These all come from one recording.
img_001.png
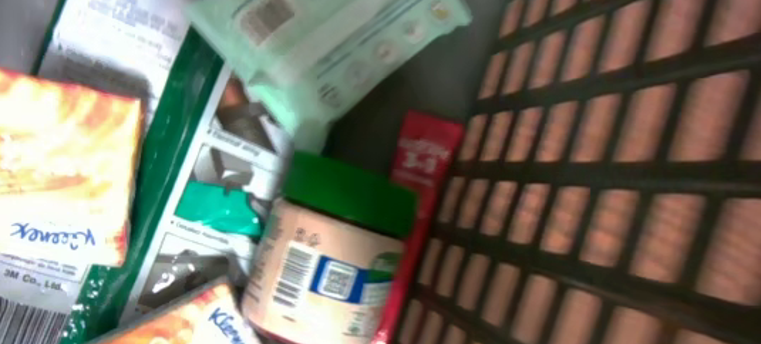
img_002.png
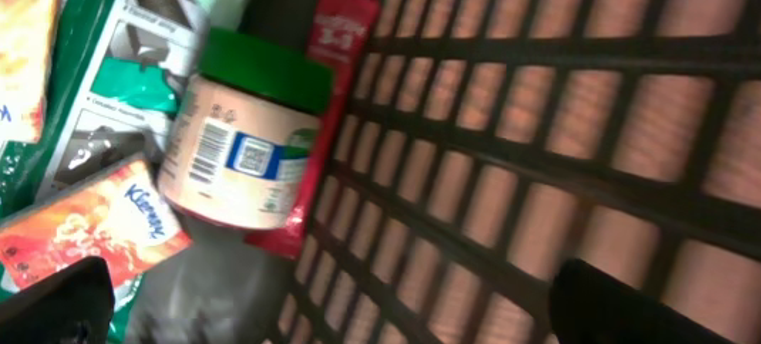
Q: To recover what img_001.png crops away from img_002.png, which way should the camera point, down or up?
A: down
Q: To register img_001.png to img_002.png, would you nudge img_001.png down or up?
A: up
